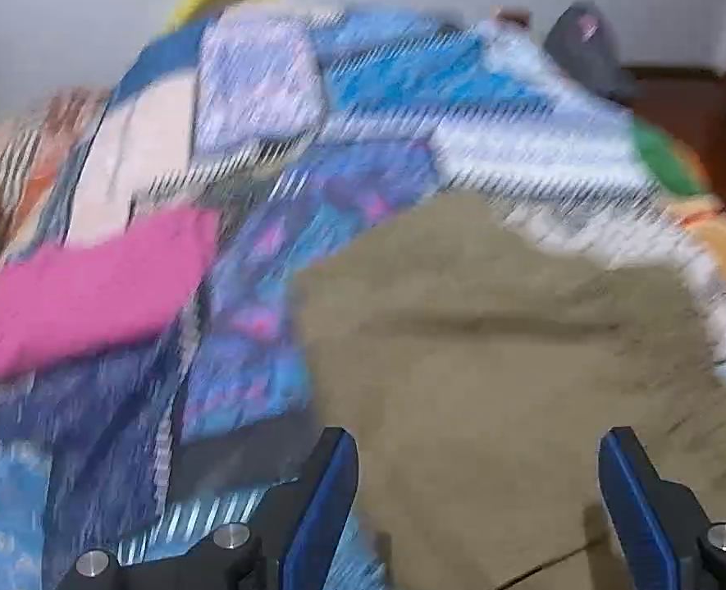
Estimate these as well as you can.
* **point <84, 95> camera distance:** 87 centimetres.
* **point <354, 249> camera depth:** 33 centimetres.
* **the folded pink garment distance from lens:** 40 centimetres.
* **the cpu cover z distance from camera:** No cpu cover in view.
